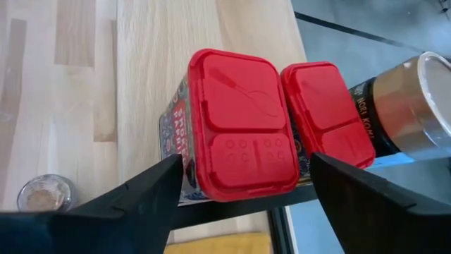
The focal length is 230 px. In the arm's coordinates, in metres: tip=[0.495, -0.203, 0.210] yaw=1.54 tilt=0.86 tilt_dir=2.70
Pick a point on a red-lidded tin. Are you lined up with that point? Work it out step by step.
Red-lidded tin: at (240, 134)
Spot straight below the gripper: (247, 164)
Error right in the image ≈ -0.012 m
Error up in the image ≈ 0.008 m
Image right, in the arm's axes = (cos(yaw), sin(yaw)) = (cos(1.54), sin(1.54)) = (0.031, 1.000)
Image up, in the arm's axes = (-sin(yaw), cos(yaw)) = (-1.000, 0.031)
Move = error right × image right + error up × image up = -0.012 × (0.031, 1.000) + 0.008 × (-1.000, 0.031) = (-0.008, -0.012) m
Goal = tip + move = (0.495, -0.203) + (-0.008, -0.012) = (0.487, -0.215) m
Distance to move = √((-0.008)² + (-0.012)²) = 0.014 m
Lined up (within 0.02 m)? 0.014 < 0.02, so yes
